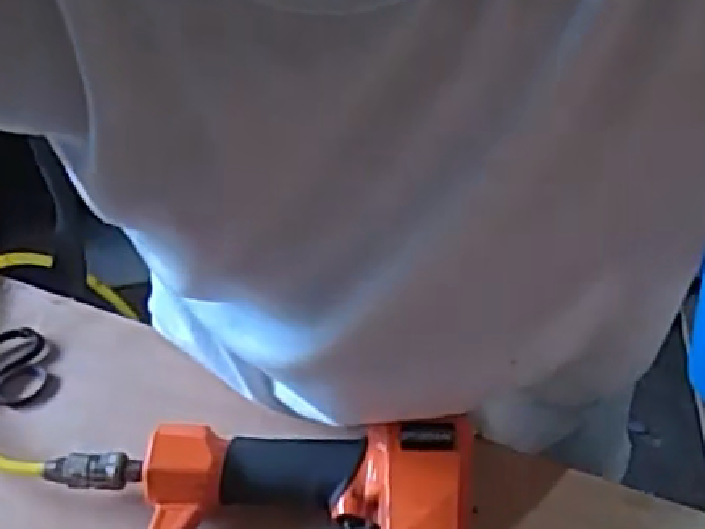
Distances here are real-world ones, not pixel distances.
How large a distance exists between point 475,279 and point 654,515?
0.950ft

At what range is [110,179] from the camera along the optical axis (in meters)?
0.295

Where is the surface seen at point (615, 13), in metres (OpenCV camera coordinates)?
(0.070, -0.067, 0.244)

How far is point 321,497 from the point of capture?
0.541 m

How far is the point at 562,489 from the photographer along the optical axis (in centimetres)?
57.5

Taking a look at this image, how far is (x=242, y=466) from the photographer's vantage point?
554mm

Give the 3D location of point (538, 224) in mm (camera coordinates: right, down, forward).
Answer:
(66, -14, 329)

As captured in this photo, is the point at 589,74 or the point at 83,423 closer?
the point at 589,74

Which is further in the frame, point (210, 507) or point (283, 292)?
point (210, 507)

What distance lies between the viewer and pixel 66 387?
2.101 ft

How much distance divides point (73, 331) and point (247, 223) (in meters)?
0.388

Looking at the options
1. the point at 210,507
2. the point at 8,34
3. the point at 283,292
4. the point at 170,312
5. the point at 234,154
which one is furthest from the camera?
the point at 170,312

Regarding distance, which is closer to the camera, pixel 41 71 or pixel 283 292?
pixel 41 71

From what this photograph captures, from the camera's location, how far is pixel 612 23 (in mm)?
246

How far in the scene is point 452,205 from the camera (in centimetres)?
31.5

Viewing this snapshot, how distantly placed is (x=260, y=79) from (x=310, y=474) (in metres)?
0.339

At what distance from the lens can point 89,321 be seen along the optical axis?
67.6 centimetres

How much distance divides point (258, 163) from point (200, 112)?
0.032 metres

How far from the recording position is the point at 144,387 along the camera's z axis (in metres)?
0.665

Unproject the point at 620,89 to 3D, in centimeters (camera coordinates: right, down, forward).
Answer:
(7.8, -5.1, 26.7)

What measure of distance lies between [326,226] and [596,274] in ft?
0.380

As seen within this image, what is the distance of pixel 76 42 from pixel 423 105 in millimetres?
97

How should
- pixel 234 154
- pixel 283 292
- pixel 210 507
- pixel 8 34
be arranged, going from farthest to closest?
pixel 210 507
pixel 283 292
pixel 234 154
pixel 8 34
